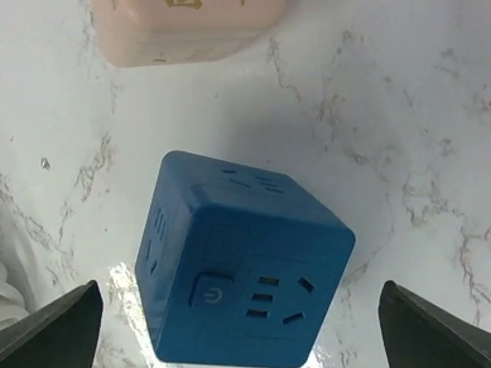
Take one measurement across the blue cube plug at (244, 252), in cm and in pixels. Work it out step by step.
Actual size ≈ 7.8 cm
Opposite edges: (219, 364), (264, 170)
Apparent size = √((264 − 219)² + (364 − 170)²) = 199 px
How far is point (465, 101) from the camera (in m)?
0.187
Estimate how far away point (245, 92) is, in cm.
21.8
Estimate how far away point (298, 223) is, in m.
0.157
